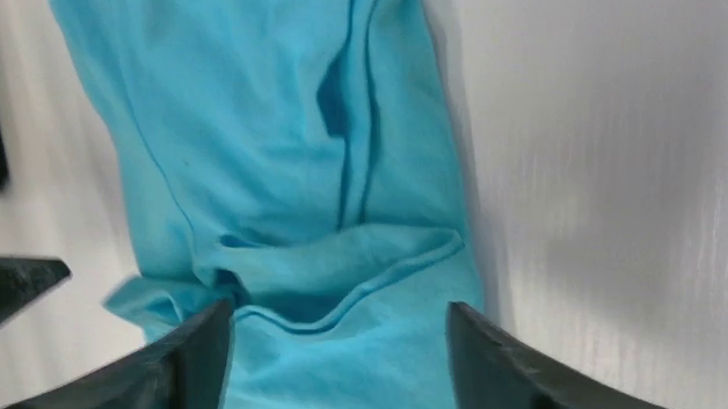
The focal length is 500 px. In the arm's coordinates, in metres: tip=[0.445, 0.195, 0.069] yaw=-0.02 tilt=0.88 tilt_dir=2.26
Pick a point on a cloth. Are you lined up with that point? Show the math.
Cloth: at (259, 68)
Spot straight below the gripper: (410, 279)
Offset right in the picture ≈ -0.071 m
Offset up in the picture ≈ 0.076 m
Picture right, in the arm's axes = (cos(yaw), sin(yaw)) = (cos(-0.02), sin(-0.02)) = (1.000, -0.020)
Picture up, in the arm's axes = (-sin(yaw), cos(yaw)) = (0.020, 1.000)
Move = offset right × picture right + offset up × picture up = -0.071 × (1.000, -0.020) + 0.076 × (0.020, 1.000) = (-0.069, 0.077) m
New position = tip + move = (0.445, 0.195) + (-0.069, 0.077) = (0.376, 0.272) m
Length of the move = √((-0.069)² + 0.077²) = 0.103 m
Lined up (within 0.02 m)? 0.103 ≥ 0.02, so no
